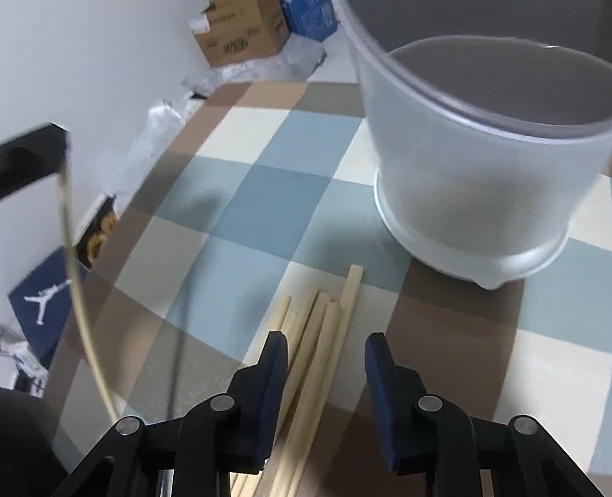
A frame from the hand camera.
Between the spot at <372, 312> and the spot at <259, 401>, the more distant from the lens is the spot at <372, 312>.
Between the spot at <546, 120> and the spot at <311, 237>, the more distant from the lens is the spot at <311, 237>.
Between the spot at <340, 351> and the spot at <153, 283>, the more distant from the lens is the spot at <153, 283>.
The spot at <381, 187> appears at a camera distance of 17 centimeters.
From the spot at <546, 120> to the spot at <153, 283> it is 22 centimeters.
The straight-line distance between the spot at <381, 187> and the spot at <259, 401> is 13 centimeters.
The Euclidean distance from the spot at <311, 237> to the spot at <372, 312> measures 6 centimeters.
